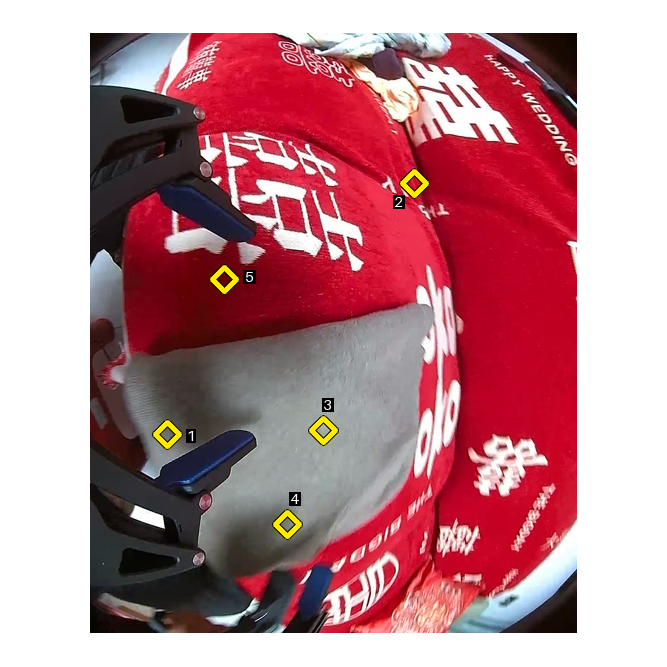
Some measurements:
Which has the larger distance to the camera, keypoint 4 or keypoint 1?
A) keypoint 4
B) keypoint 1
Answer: A
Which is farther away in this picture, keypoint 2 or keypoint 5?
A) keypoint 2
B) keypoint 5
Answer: A
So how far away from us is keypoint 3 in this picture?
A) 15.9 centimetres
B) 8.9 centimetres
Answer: A
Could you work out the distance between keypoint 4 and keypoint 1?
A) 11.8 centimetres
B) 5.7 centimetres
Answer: A
